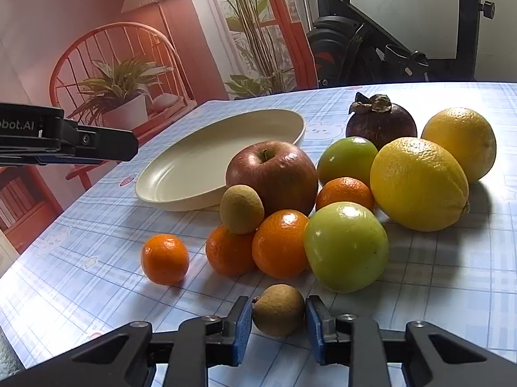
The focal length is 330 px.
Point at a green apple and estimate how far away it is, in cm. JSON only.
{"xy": [347, 247], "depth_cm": 15.4}
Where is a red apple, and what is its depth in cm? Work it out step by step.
Position in the image: (277, 169)
Opposite edges: (225, 180), (317, 176)
Apparent size = √((317 - 225)² + (180 - 176)²) = 92 px
Real size ≈ 6.2 cm
Distance from the camera = focal length · real size / apparent size = 330 · 6.2 / 92 = 22.2 cm
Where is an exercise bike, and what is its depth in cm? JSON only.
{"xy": [354, 51], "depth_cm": 103.8}
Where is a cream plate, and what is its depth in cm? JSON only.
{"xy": [185, 179], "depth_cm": 35.7}
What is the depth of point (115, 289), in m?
0.24
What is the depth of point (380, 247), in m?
0.16
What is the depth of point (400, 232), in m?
0.20
